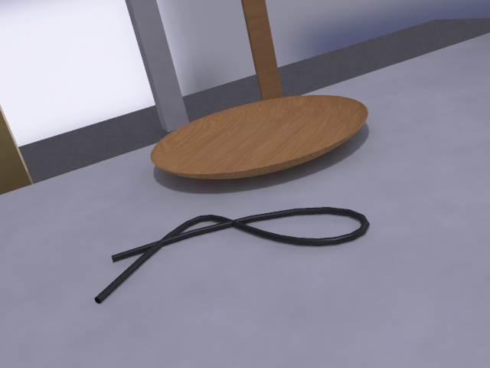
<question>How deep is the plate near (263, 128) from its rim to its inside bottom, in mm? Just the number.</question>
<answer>16</answer>
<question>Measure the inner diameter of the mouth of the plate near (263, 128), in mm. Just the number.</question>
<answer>234</answer>
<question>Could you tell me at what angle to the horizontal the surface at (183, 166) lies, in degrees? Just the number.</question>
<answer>2</answer>
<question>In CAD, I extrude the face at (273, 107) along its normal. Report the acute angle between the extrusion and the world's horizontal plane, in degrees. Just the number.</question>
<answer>58</answer>
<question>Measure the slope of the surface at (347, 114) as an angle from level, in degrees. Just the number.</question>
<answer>29</answer>
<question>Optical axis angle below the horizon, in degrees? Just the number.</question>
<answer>23</answer>
